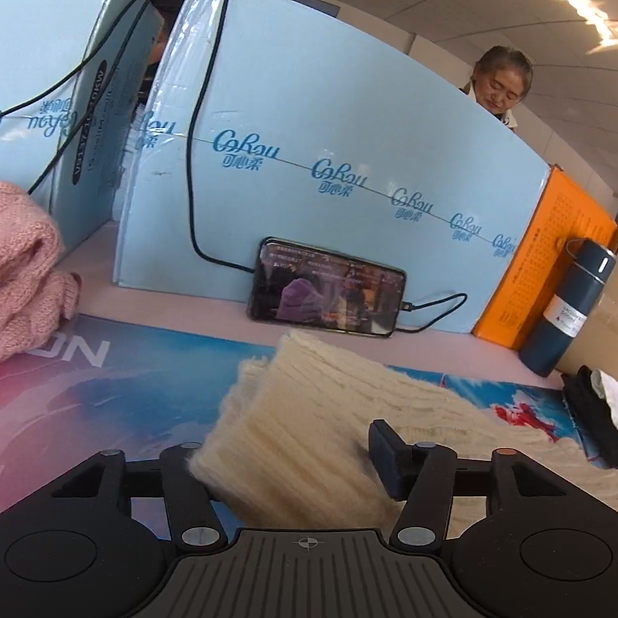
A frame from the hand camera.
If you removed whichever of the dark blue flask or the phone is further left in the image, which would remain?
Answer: The dark blue flask
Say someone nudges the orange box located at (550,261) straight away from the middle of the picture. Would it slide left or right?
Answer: Right
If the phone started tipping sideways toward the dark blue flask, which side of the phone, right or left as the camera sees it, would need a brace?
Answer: Right
